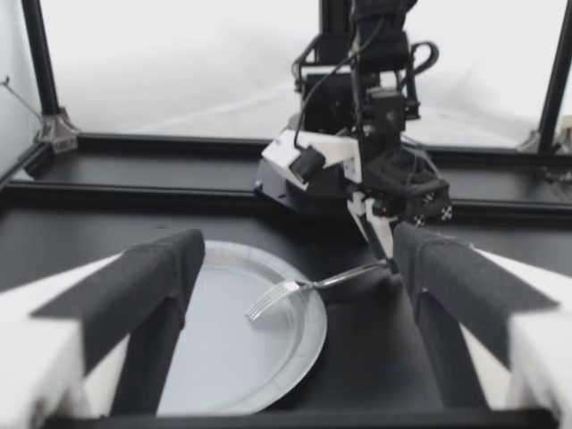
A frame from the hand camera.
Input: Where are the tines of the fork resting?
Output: The tines of the fork are over the right side of the plate.
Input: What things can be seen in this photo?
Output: There is a plate, a fork, a robot arm, the dark gripper fingers, and a black table with a frame behind it.
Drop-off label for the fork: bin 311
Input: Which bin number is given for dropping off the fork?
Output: The fork should go in bin 311.
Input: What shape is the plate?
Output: Round
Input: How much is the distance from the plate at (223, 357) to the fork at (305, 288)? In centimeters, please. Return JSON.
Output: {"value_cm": 11.4}
